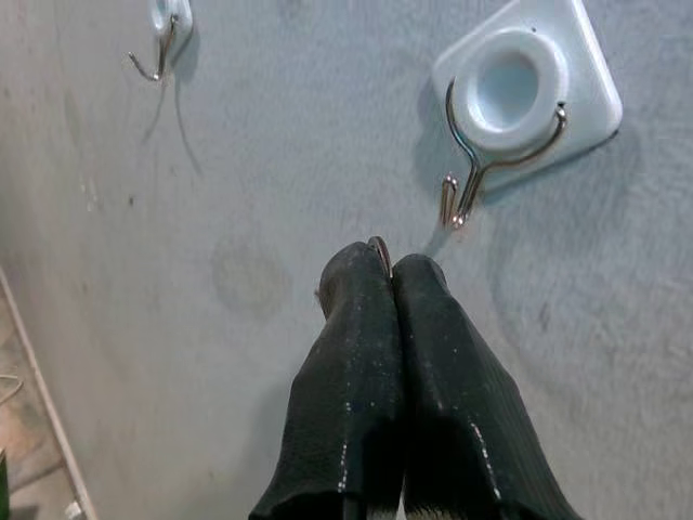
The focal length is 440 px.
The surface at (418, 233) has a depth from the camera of 0.154 meters.
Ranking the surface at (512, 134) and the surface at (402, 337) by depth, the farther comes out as the surface at (512, 134).
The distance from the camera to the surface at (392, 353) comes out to 0.066 meters.
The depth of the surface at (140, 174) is 0.346 meters.
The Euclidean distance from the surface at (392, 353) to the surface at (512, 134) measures 0.076 meters.
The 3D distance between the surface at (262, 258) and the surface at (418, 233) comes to 0.105 meters.
